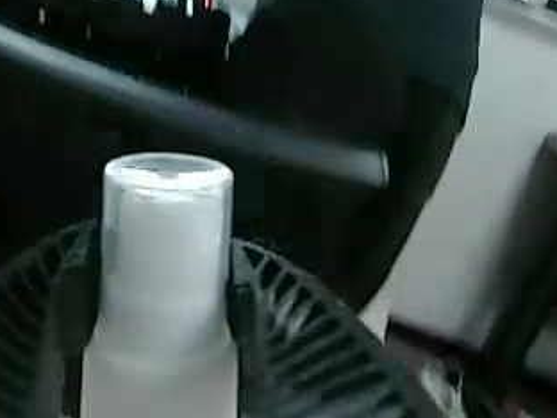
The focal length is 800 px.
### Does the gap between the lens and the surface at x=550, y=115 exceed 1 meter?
yes

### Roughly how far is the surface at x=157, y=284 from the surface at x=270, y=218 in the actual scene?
about 0.45 meters

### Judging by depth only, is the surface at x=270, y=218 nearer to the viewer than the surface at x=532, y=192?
yes

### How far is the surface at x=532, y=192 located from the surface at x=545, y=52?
about 0.37 meters

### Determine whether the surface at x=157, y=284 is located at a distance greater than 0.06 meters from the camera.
yes

